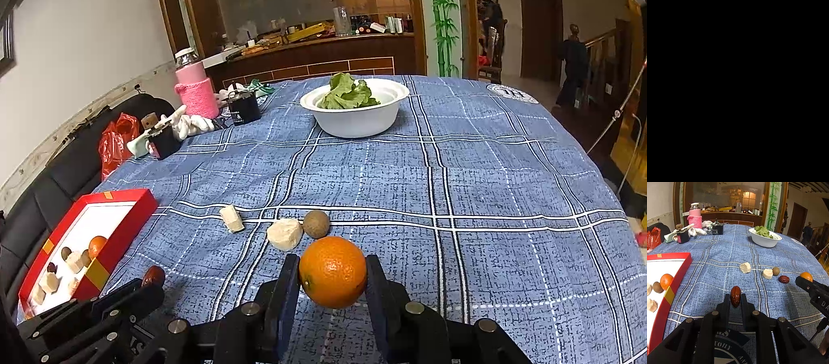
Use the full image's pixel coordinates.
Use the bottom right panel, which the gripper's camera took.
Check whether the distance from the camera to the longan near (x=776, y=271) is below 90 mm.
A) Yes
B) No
B
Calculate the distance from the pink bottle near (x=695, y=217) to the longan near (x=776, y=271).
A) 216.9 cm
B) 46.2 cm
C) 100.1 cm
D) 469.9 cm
B
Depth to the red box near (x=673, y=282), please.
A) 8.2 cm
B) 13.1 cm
B
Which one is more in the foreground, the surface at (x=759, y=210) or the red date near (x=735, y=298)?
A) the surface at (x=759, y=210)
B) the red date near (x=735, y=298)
B
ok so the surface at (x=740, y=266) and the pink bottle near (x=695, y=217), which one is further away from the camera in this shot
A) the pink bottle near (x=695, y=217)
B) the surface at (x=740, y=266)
A
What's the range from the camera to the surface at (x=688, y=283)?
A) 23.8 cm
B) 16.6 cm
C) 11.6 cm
B
